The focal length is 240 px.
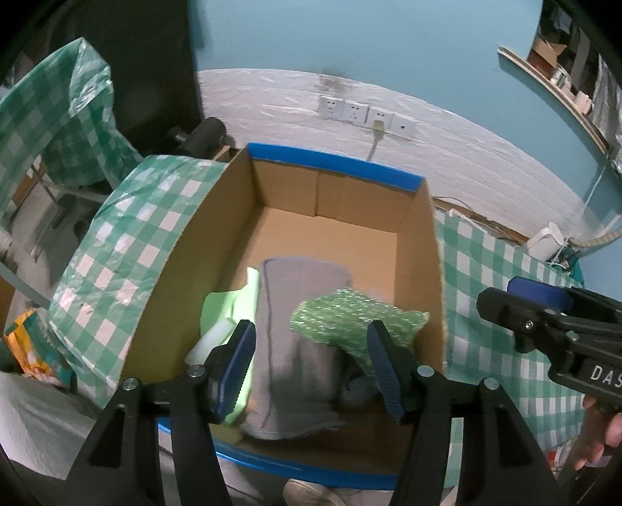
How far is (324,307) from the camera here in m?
0.213

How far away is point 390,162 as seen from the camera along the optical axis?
825 millimetres

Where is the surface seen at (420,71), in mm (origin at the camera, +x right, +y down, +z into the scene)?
(338, -581, 491)

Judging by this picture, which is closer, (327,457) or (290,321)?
(327,457)

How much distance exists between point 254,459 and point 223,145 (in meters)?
1.005

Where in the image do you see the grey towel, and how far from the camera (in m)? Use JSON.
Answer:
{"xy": [280, 344], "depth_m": 0.215}

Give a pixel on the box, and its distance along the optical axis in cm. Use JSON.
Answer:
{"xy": [342, 202], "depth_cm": 31.7}

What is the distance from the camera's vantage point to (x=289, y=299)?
249mm

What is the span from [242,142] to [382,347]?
1.040m

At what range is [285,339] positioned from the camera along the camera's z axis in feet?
0.714

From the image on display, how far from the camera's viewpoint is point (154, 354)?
163 mm

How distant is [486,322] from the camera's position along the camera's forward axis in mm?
282

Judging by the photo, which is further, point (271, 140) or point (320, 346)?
point (271, 140)

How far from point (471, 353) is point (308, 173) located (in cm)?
32.6

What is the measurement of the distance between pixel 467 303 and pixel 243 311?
305mm

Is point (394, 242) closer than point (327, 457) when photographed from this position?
No

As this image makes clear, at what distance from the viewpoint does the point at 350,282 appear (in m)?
0.292

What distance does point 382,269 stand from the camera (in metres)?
0.310

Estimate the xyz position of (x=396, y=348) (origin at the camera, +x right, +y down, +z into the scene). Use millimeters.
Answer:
(35, 35, 87)
